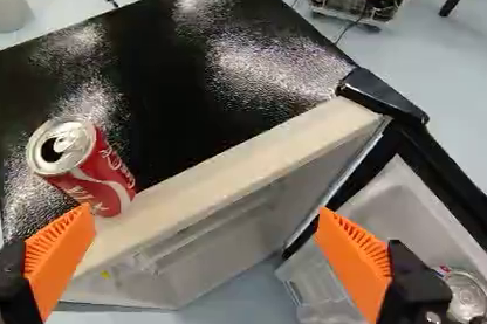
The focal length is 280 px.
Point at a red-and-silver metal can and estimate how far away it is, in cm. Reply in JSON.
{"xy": [69, 151], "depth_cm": 21.9}
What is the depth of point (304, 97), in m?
0.35
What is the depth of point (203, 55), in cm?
40.3
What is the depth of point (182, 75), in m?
0.39
